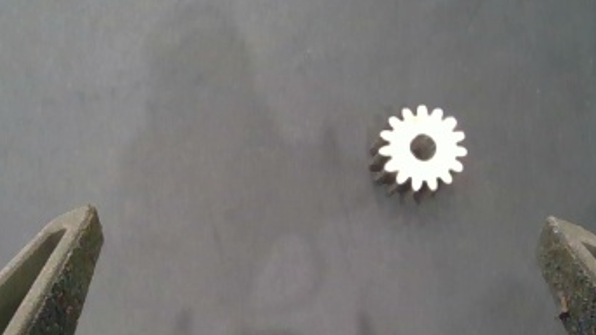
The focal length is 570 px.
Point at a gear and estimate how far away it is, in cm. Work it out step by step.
Pixel: (417, 153)
Opposite edges: (382, 140), (460, 165)
Apparent span = √((460 − 382)² + (165 − 140)²) = 82 px
Actual span ≈ 4.6 cm
Distance = focal length × actual span / apparent span = 570 × 4.6 / 82 = 32.0 cm
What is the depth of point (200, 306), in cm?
33.8
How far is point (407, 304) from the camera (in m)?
0.34
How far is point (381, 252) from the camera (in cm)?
34.5
